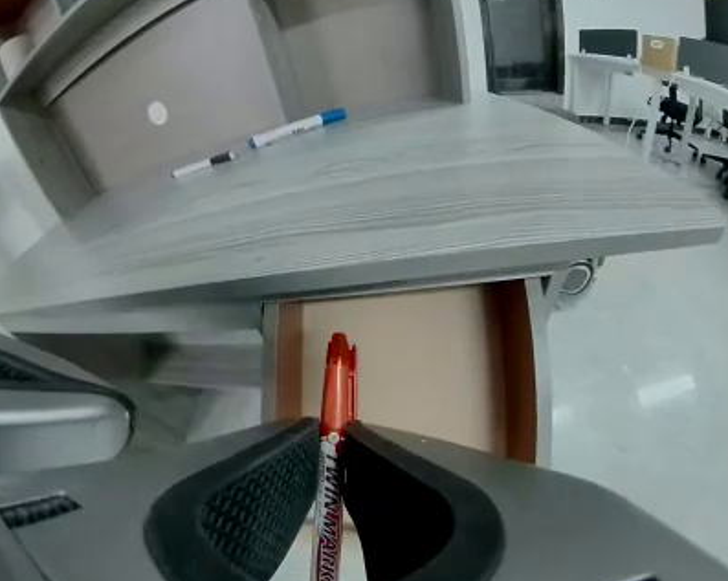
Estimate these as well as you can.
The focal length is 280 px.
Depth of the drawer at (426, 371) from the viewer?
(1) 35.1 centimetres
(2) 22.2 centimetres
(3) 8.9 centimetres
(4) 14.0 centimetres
(2)

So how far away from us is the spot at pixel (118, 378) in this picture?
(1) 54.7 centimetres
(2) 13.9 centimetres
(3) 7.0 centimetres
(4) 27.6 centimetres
(1)

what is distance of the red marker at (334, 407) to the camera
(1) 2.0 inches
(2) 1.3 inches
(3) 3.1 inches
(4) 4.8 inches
(4)

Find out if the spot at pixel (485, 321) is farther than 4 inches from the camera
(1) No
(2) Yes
(2)

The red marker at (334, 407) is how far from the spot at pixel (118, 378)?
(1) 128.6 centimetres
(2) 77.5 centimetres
(2)

